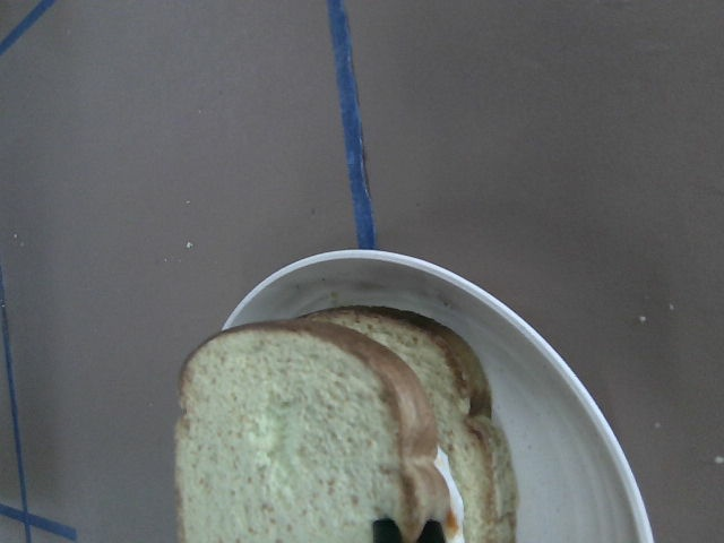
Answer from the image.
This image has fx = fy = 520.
Under 10 centimetres from the camera, the spot at column 640, row 23? (yes/no)
No.
The spot at column 694, row 275: more than 30 centimetres from the lens or not? (yes/no)
No.
Distance of the spot at column 295, row 220 from the lens? I need it in cm. Roughly is fine. Say it as you would aloud.
Twenty-five centimetres.
